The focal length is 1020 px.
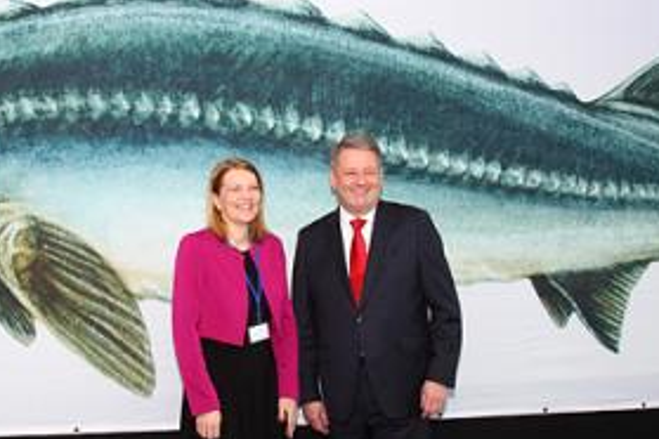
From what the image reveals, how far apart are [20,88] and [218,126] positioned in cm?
59

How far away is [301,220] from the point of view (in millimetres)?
3158

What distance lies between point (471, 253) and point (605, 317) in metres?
0.54

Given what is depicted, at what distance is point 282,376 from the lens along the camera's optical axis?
9.35 ft

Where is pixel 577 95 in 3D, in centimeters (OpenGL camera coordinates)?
(84, 42, -355)

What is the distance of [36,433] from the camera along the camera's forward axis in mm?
2888

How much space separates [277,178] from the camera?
3142 millimetres

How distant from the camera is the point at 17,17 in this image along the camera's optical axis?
2959mm

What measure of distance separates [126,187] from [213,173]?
0.35 m

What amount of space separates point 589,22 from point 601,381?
4.00ft

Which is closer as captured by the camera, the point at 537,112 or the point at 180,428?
the point at 180,428

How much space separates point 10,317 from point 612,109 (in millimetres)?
2120

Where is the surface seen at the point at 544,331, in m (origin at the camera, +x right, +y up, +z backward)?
(0.71, -0.37, -3.40)

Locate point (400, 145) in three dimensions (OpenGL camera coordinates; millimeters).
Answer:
(224, 236, -3296)

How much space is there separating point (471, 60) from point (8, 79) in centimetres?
147

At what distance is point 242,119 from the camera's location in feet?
10.2

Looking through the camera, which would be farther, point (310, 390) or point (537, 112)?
point (537, 112)

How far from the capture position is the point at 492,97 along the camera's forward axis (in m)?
3.43

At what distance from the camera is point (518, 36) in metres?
3.46

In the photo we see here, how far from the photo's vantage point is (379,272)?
9.34ft

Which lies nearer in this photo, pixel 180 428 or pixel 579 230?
pixel 180 428
